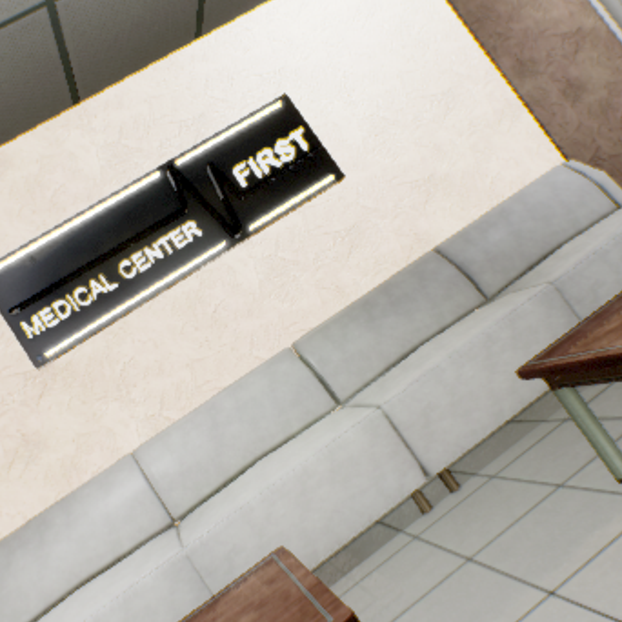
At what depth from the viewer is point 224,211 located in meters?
3.96

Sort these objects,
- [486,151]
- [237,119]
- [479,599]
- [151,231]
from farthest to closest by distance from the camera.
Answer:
[486,151] > [237,119] > [151,231] > [479,599]

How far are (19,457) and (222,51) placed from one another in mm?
3146

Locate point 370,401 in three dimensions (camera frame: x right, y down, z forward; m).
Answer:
(0.30, 0.50, 3.24)

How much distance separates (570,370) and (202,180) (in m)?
2.70

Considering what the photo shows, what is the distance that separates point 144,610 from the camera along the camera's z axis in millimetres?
2552

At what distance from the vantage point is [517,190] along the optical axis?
4.61 m

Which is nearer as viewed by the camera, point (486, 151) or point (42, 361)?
point (42, 361)

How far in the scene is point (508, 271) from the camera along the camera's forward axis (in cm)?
409

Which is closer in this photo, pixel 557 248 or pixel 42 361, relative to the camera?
pixel 42 361

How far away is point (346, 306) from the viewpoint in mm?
3974

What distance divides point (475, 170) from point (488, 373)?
6.32 feet

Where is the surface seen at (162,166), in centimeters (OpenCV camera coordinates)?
(-103, -98, 392)

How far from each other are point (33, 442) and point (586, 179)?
13.6ft

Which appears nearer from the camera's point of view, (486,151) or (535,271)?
(535,271)

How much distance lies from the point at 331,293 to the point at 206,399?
113cm

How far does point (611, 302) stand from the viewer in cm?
248

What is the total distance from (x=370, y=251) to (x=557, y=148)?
171 centimetres

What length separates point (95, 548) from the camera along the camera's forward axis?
310cm

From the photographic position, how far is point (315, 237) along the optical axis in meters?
4.14

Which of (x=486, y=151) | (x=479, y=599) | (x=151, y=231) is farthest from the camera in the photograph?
(x=486, y=151)

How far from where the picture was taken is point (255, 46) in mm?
4336

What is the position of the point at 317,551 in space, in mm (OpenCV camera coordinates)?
(15, 1180, 2819)
